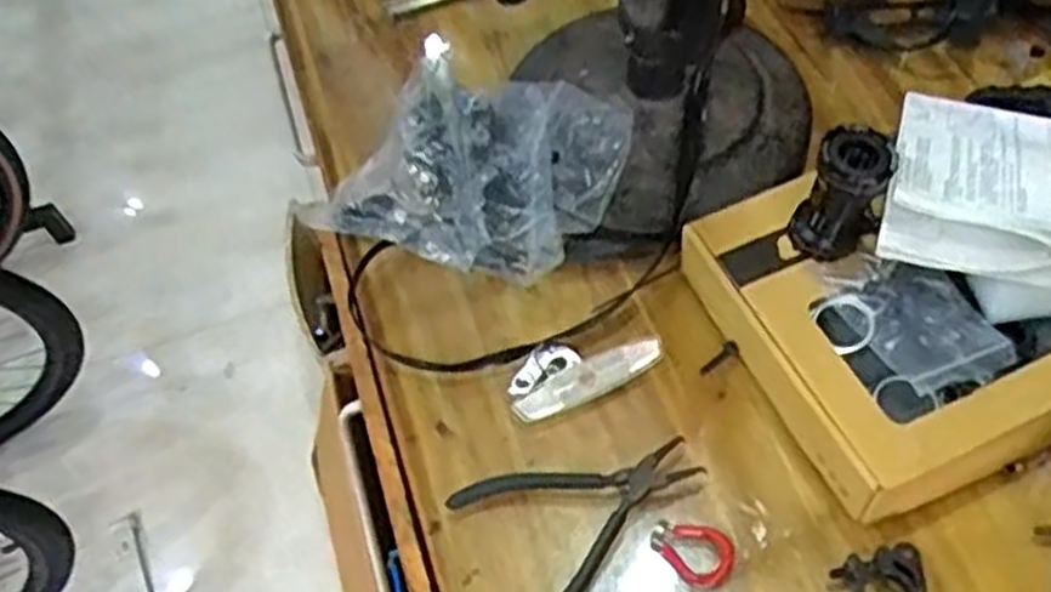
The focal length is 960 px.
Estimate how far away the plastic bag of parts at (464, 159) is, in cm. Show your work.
Endpoints: (297, 215), (632, 116)
Physical size: about 27.2 cm
Size in pixels = sqrt((632 - 297)^2 + (215 - 116)^2) = 349 px
Distance = focal length * physical size / size in pixels = 960 * 27.2 / 349 = 74.8 cm
